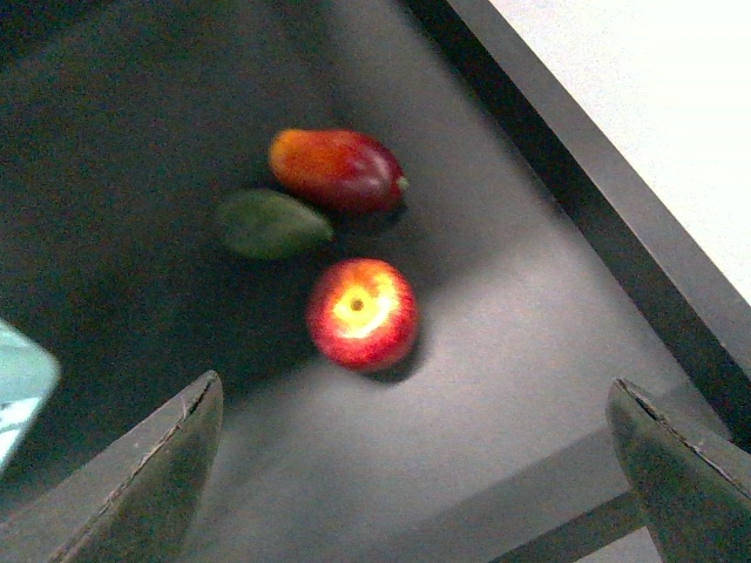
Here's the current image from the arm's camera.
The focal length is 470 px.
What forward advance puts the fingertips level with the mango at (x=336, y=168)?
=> 0.273 metres.
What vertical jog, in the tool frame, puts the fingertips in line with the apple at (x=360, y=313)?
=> Down: 0.100 metres.
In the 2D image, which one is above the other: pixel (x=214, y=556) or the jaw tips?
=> The jaw tips.
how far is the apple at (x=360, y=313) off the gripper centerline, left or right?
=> Left: 0.019 metres.
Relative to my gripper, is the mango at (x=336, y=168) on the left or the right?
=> Left.
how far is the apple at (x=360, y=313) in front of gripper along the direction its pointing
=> 0.183 metres.
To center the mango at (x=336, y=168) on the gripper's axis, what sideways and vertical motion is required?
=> Left: 0.039 metres, then down: 0.029 metres.
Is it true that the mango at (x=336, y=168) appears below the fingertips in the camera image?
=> No.
